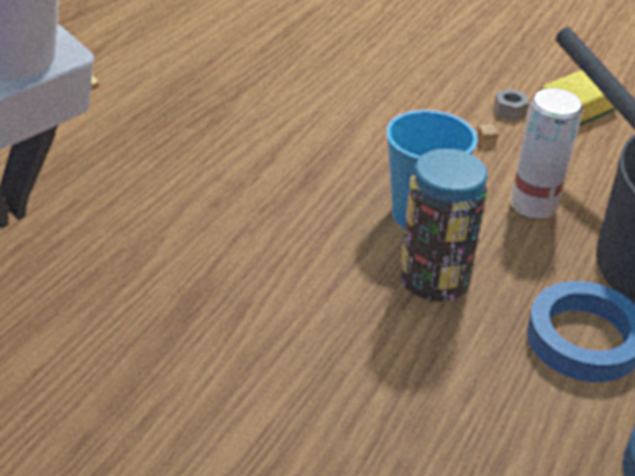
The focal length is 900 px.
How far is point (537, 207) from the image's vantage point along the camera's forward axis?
37.29 inches

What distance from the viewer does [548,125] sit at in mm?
884

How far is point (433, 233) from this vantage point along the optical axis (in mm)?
800

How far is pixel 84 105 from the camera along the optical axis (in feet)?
1.761

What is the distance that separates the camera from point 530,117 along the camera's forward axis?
90.0 cm
